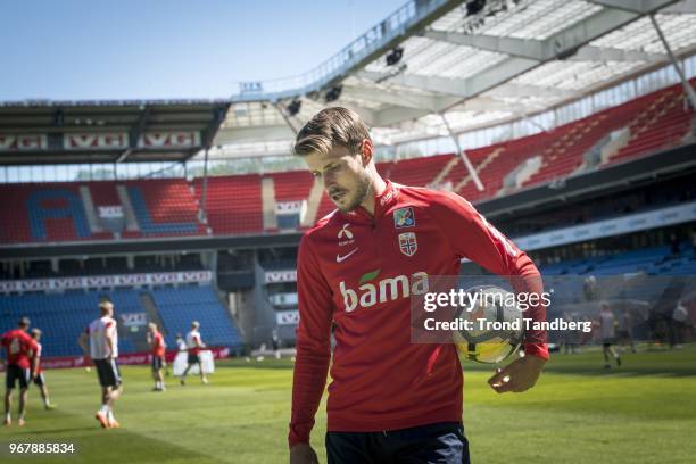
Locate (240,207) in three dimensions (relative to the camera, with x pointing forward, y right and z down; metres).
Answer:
(71.94, -8.11, -1.85)

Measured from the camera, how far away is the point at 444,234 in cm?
411

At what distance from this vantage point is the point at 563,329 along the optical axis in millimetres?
4633

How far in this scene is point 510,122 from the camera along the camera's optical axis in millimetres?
65750

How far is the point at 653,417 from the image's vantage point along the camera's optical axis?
13.1m

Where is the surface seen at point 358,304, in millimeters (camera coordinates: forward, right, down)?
(4070, 46, 309)

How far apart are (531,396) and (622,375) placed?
3991 mm

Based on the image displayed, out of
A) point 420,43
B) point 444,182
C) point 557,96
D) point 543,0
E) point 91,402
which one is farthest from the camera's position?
point 444,182

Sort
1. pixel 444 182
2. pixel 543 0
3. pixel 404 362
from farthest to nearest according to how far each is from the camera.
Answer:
pixel 444 182
pixel 543 0
pixel 404 362

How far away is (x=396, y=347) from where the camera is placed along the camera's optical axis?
400 cm

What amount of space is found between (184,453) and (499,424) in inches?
181

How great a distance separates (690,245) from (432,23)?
15.3 m

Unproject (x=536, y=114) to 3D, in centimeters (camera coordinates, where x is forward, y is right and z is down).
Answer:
(6297, 1244, -778)

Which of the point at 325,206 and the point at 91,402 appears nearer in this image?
the point at 91,402

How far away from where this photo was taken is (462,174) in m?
65.1

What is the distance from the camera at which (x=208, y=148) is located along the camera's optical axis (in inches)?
2547

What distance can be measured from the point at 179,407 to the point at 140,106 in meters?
40.2

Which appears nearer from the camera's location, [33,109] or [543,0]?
[543,0]

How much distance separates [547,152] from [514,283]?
5572 cm

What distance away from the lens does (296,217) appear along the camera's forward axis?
7075 centimetres

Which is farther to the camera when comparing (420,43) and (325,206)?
(325,206)

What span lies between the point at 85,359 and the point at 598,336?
57316mm

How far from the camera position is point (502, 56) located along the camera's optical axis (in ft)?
156
